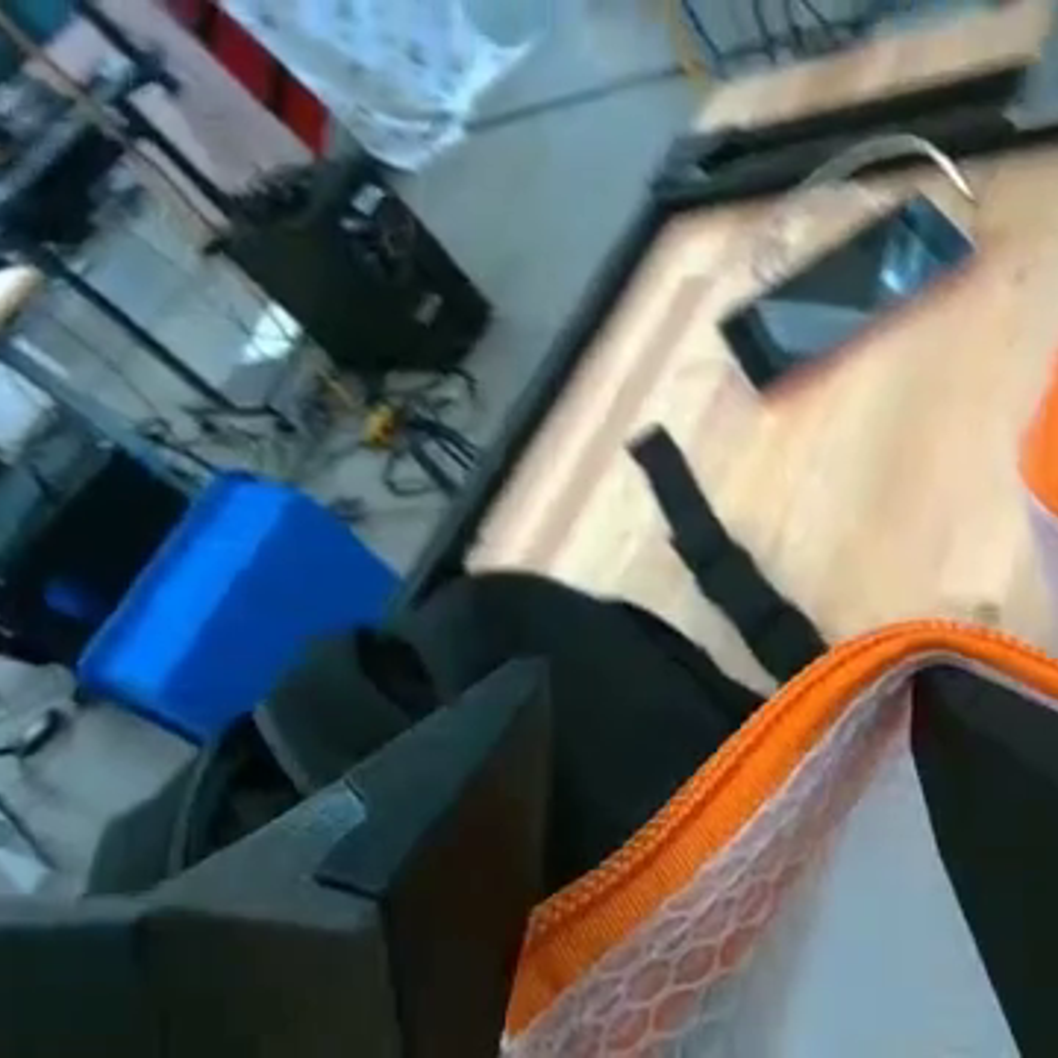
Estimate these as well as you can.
1. If the black strap seen at 768,618 were slid sideways to the farther side edge of the photo, which edge would it reach, left or right?
Options: left | right
left
2. Sweeping upward from the bottom border of the picture, would the black strap seen at 768,618 be reached before the phone seen at 806,318?
Options: yes | no
yes
